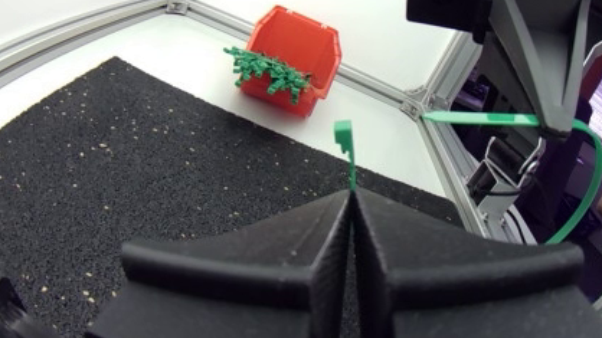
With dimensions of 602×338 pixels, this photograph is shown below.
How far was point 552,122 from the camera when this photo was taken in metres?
0.082

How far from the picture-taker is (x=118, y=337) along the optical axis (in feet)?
0.107

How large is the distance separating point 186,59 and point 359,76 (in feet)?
1.352

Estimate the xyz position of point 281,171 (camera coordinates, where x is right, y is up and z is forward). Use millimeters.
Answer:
(-24, -4, 397)

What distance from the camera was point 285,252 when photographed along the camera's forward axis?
2.04 inches

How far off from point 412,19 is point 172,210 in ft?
0.832

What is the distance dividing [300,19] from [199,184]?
0.441m

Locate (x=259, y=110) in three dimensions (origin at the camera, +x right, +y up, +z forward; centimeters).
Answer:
(-6.6, 9.1, 50.8)

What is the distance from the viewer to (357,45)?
744mm

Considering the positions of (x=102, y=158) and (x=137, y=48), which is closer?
(x=102, y=158)

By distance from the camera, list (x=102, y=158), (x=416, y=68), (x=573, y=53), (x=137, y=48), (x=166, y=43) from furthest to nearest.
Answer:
1. (x=416, y=68)
2. (x=166, y=43)
3. (x=137, y=48)
4. (x=102, y=158)
5. (x=573, y=53)

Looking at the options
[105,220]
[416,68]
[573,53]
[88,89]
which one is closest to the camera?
[573,53]

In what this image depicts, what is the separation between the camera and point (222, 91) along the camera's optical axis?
20.11 inches

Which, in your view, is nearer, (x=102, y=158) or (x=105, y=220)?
(x=105, y=220)

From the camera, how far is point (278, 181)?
38.0cm

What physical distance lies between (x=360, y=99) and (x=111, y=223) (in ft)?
1.984

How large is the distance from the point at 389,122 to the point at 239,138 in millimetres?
386

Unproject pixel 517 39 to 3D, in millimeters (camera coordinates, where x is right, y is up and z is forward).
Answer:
(83, 48, 98)

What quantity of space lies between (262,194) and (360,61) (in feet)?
1.777

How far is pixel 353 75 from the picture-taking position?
75.5cm

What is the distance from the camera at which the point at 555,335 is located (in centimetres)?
2.8

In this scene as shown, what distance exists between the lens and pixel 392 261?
4.6cm

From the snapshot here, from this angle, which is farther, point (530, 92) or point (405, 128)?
point (405, 128)
